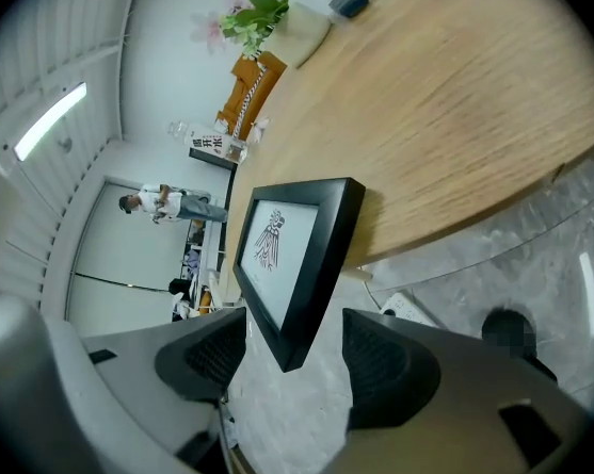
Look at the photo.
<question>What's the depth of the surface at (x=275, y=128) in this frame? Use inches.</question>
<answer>9 in</answer>
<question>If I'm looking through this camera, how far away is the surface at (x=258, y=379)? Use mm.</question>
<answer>1003 mm</answer>
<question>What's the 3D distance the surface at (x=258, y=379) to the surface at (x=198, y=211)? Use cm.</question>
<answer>193 cm</answer>
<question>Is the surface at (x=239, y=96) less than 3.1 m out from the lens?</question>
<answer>Yes</answer>
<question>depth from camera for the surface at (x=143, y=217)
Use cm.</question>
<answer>217 cm</answer>
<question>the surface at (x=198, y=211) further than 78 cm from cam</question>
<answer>Yes</answer>
